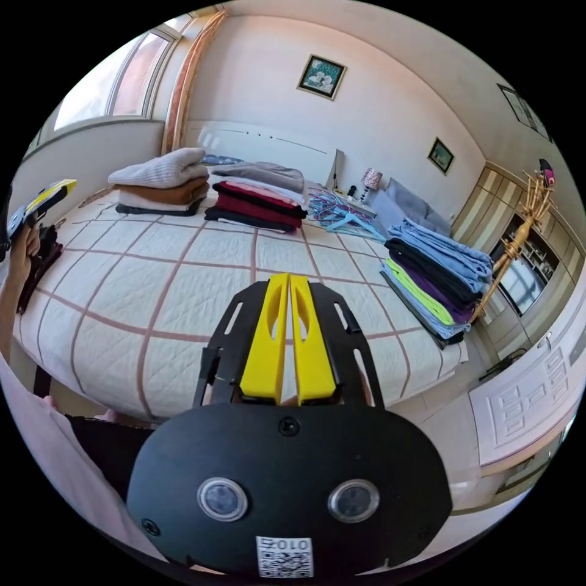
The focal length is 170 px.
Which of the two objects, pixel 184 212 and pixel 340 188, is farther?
pixel 340 188

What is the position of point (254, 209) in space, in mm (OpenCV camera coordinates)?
(-127, -296, 508)

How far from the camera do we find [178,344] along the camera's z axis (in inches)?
8.96

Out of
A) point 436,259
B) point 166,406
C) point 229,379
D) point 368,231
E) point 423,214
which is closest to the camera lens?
point 229,379

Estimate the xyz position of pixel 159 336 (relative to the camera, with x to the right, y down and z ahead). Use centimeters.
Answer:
(-21.5, 5.9, 22.1)

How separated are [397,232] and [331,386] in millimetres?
646

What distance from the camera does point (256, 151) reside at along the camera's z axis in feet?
4.918

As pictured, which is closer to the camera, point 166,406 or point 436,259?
point 166,406

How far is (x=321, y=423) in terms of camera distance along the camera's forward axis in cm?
4.6

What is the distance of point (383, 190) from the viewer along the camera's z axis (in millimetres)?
1793

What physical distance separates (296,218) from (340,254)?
20.8 cm

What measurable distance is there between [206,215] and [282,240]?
11.19 inches

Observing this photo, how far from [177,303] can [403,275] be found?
2.199 ft

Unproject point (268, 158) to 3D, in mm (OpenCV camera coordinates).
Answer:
(-276, -1625, 1570)

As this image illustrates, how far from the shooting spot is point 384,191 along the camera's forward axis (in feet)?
5.838

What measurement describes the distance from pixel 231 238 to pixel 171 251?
7.04 inches

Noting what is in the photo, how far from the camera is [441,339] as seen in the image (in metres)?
0.408

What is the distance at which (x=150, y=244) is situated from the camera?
35.9cm

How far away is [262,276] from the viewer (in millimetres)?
394

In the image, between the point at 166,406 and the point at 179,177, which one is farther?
the point at 179,177

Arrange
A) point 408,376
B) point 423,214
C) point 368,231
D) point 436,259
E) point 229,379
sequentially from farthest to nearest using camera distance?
point 423,214 → point 368,231 → point 436,259 → point 408,376 → point 229,379

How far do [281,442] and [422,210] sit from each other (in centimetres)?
302.8

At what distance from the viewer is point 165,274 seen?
1.006ft
